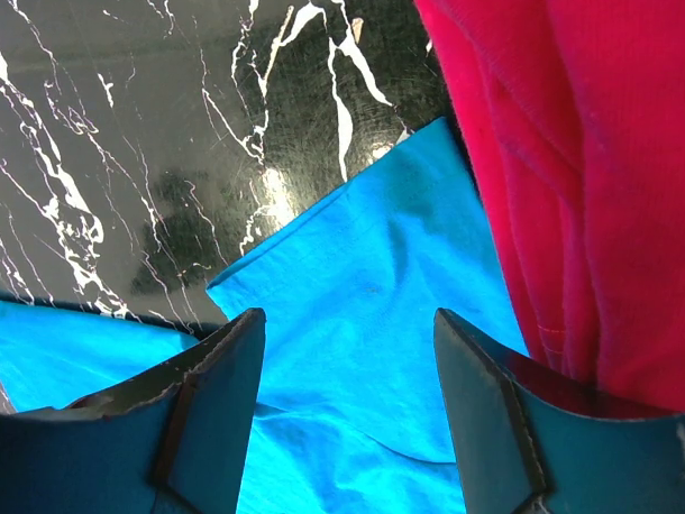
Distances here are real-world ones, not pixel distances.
distance from point 6,277 to point 8,174 is roughly 11.7 cm
Relative to the camera, point 286,176 is deeper than point 651,299 by 13.5 cm.
The Euclidean distance from point 682,324 to point 7,326 measures 47.6 cm.
The picture puts point 682,324 at a depth of 6.5 cm.
